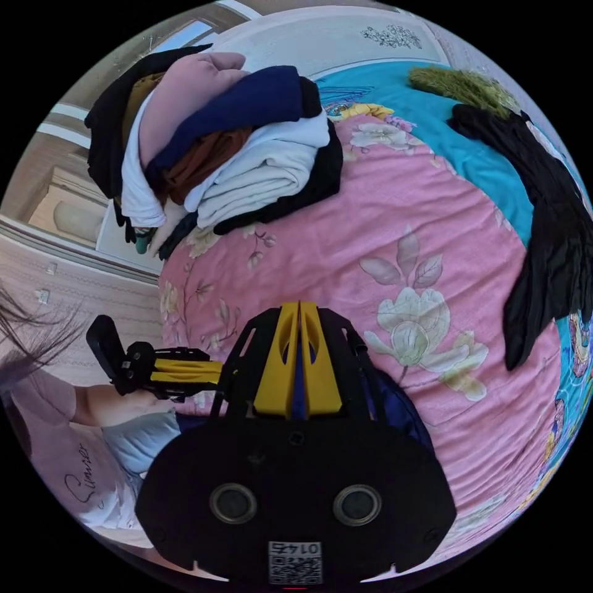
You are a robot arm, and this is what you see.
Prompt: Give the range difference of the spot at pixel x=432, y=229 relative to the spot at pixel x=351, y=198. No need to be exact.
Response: -2 inches

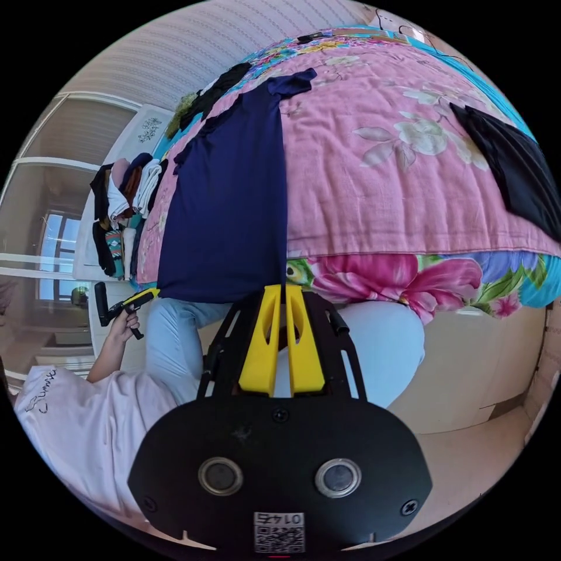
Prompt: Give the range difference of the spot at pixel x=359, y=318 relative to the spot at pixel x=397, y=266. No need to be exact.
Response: 1 inch

